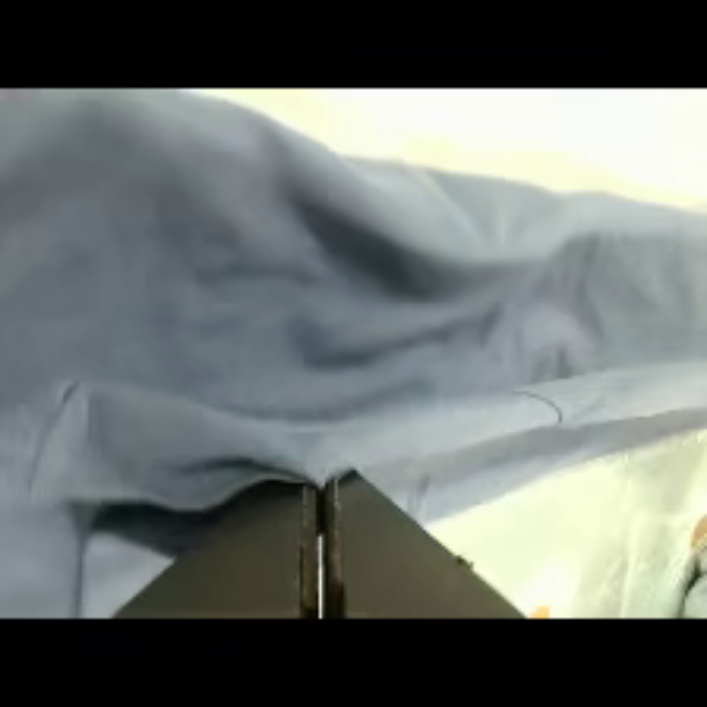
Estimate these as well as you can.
[INFO] lens-to-surface at <689, 187> distance: 47.8 cm
[INFO] lens-to-surface at <699, 162> distance: 47.8 cm
[INFO] lens-to-surface at <449, 118> distance: 31.2 cm
[INFO] lens-to-surface at <651, 168> distance: 43.9 cm
[INFO] lens-to-surface at <525, 108> distance: 34.3 cm
[INFO] lens-to-surface at <591, 172> distance: 39.6 cm
[INFO] distance camera to the surface at <692, 184>: 47.9 cm
[INFO] range the surface at <689, 187> to the surface at <651, 168>: 5.6 cm
